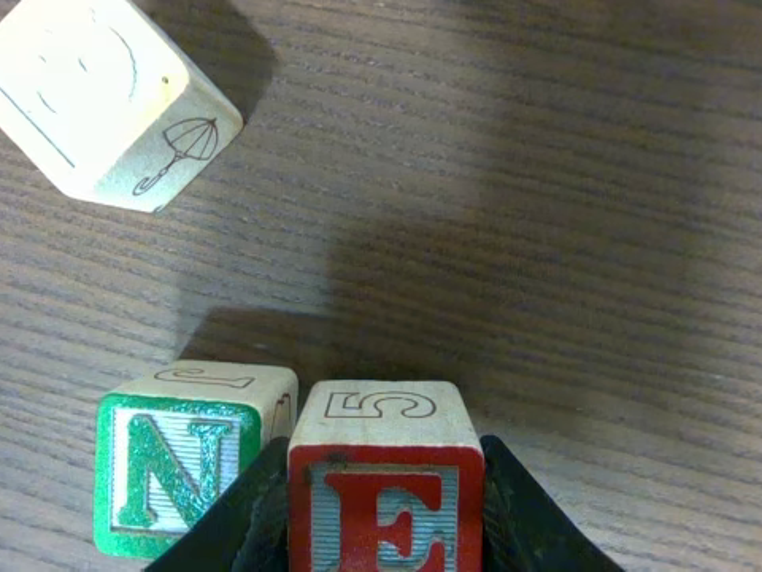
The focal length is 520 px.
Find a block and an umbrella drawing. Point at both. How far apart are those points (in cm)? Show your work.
Block: at (80, 78), depth ≈ 8.6 cm
Umbrella drawing: at (192, 135), depth ≈ 10.0 cm
Gap across the image ≈ 1.5 cm
Depth gap = 10.0 - 8.6 = 1.4 cm
Straight-line distance = √(gap across the image² + depth gap²) = √(1.5² + 1.4²) = 2.1 cm
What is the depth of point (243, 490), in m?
0.074
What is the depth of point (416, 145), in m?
0.113
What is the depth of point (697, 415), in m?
0.112
